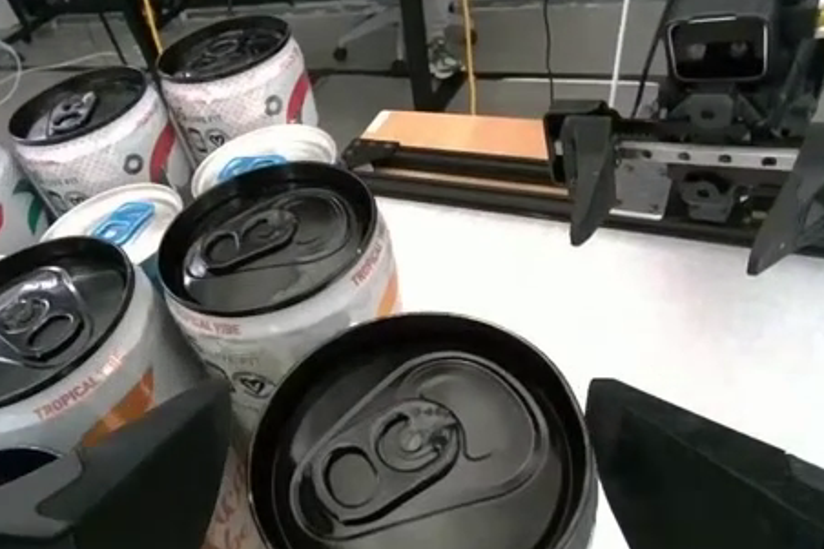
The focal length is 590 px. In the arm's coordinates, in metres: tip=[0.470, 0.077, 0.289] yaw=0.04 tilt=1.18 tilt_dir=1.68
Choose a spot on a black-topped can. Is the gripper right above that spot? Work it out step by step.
Black-topped can: pixel (35, 372)
Where the gripper would land: (404, 402)
Gap right in the image ~ -0.079 m
Gap up in the image ~ 0.016 m
Image right, in the arm's axes = (cos(yaw), sin(yaw)) = (cos(0.04), sin(0.04)) = (0.999, 0.040)
Image up, in the arm's axes = (-sin(yaw), cos(yaw)) = (-0.040, 0.999)
Move = gap right * image right + gap up * image up = -0.079 * (0.999, 0.040) + 0.016 * (-0.040, 0.999) = (-0.080, 0.013) m
New position = tip + move = (0.470, 0.077) + (-0.080, 0.013) = (0.390, 0.090) m
Distance to move = sqrt((-0.080)**2 + 0.013**2) = 0.081 m
Lined up (within 0.02 m)? 0.081 >= 0.02, so no
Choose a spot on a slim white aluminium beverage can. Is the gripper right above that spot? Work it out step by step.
Slim white aluminium beverage can: pixel (232, 73)
Where the gripper would land: (404, 402)
Gap right in the image ~ -0.051 m
Gap up in the image ~ 0.146 m
Image right, in the arm's axes = (cos(yaw), sin(yaw)) = (cos(0.04), sin(0.04)) = (0.999, 0.040)
Image up, in the arm's axes = (-sin(yaw), cos(yaw)) = (-0.040, 0.999)
Move = gap right * image right + gap up * image up = -0.051 * (0.999, 0.040) + 0.146 * (-0.040, 0.999) = (-0.057, 0.144) m
New position = tip + move = (0.470, 0.077) + (-0.057, 0.144) = (0.413, 0.221) m
Distance to move = sqrt((-0.057)**2 + 0.144**2) = 0.155 m
Lined up (within 0.02 m)? 0.155 >= 0.02, so no
